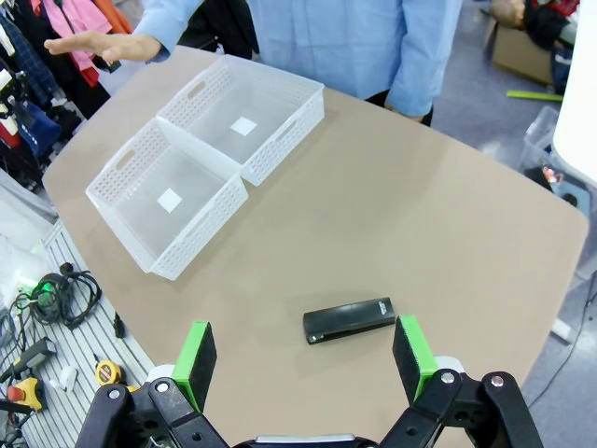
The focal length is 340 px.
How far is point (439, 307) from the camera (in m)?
0.419
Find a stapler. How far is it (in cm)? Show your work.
Position in the image: (351, 320)
Opposite edges: (303, 329), (393, 311)
Span in the image = √((393 - 303)² + (329 - 311)²) = 92 px
Physical span ≈ 11.3 cm
Distance from the camera = focal length × physical span / span in the image = 340 × 11.3 / 92 = 41.8 cm
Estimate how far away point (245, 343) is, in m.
0.460
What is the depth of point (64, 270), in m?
0.755
